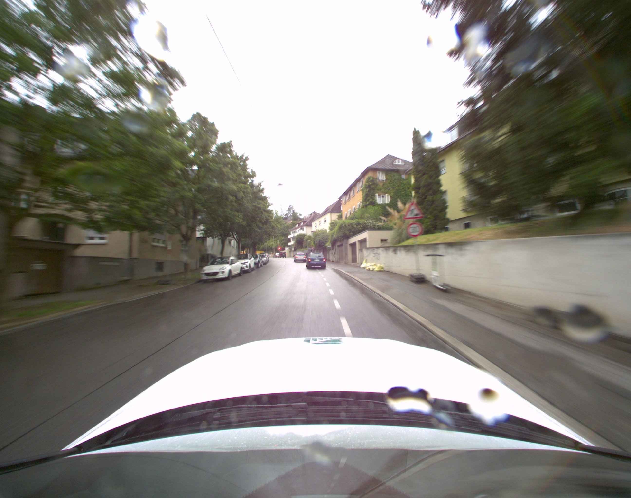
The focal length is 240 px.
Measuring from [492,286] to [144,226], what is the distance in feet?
47.6

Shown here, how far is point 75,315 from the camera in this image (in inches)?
274

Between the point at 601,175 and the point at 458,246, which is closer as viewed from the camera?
the point at 601,175

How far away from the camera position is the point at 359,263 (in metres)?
21.0

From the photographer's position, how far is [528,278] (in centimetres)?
495

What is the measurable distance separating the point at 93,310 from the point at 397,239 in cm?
1734

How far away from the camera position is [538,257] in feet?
15.6

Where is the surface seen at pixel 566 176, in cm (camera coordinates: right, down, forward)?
(423, -121, 405)

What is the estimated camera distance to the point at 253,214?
77.4 feet

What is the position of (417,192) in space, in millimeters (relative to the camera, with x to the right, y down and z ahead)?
(8021, -4508, 19430)

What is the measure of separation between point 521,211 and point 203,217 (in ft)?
56.8

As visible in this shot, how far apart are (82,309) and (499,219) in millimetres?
12676

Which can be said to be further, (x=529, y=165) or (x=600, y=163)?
(x=529, y=165)

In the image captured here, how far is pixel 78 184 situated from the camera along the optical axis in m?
9.54

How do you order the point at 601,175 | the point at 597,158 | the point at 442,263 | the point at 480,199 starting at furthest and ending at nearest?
1. the point at 442,263
2. the point at 480,199
3. the point at 597,158
4. the point at 601,175

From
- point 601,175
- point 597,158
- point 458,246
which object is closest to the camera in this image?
point 601,175

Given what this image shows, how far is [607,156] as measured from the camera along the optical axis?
13.5ft

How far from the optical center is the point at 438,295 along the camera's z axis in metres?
6.68

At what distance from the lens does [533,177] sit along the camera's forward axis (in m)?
4.78

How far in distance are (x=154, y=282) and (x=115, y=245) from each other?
4.92 m

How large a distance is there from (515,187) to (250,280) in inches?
457

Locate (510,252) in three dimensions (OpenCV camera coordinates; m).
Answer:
(4.39, 0.10, 5.43)
